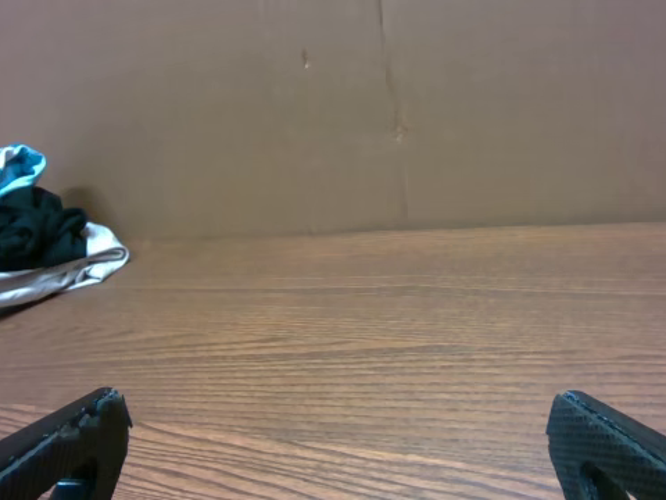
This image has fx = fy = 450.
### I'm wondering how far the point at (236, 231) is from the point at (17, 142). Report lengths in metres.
about 0.398 m

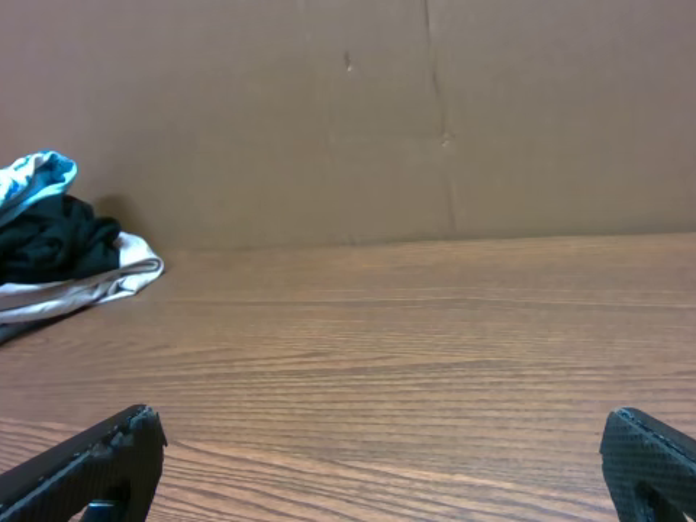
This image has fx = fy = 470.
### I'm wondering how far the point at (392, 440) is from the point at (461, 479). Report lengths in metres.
about 0.060 m

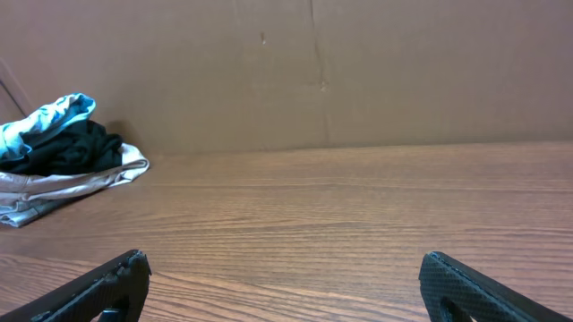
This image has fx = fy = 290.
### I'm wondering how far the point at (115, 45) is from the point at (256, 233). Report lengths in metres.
about 0.546 m

